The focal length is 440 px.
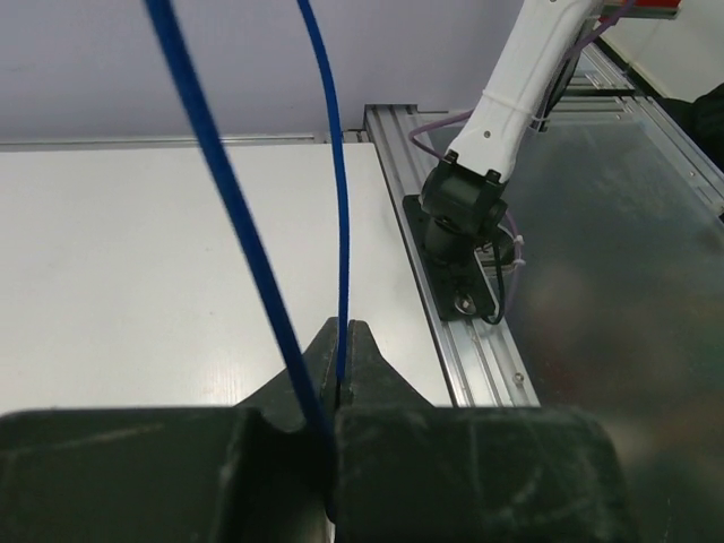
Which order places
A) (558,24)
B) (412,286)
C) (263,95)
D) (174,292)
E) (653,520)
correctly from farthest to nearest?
(263,95)
(412,286)
(174,292)
(653,520)
(558,24)

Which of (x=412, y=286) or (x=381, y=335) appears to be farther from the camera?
(x=412, y=286)

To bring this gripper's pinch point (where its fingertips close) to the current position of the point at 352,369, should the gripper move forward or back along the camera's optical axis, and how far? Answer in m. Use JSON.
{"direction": "back", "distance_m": 0.054}

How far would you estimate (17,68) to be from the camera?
1.894 feet

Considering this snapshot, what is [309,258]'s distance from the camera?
21.48 inches

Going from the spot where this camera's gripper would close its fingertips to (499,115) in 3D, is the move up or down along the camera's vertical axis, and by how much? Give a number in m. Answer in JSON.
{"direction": "up", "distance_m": 0.166}

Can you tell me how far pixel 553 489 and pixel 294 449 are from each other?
2.5 centimetres

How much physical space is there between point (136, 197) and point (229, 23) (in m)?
0.26

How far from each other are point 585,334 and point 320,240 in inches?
13.45

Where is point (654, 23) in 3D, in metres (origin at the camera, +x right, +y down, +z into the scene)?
(1.737, -1.530, 2.632)

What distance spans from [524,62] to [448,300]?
0.25m

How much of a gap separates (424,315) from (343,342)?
407 mm

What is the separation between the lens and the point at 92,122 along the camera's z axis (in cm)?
65.3

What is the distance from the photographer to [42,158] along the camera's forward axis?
1.954 ft

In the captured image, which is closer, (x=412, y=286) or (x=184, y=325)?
(x=184, y=325)

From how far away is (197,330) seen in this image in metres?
0.47

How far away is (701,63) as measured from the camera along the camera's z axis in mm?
2367

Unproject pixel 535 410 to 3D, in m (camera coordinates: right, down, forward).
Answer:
(0.013, 0.010, 0.033)

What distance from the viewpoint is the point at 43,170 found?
583 mm

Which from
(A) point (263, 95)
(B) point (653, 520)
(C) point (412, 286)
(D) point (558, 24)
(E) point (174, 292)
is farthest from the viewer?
(A) point (263, 95)

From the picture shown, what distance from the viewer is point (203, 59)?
615 millimetres

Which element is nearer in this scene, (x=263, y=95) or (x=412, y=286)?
(x=412, y=286)

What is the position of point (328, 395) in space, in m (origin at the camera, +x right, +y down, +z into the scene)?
(-0.007, 0.022, 0.083)

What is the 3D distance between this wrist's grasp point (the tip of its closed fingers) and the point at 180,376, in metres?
0.35

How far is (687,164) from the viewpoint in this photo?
2.523 feet

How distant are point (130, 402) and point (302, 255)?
244 millimetres

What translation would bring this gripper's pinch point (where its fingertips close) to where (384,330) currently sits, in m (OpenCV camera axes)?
(0.027, 0.043, 0.347)
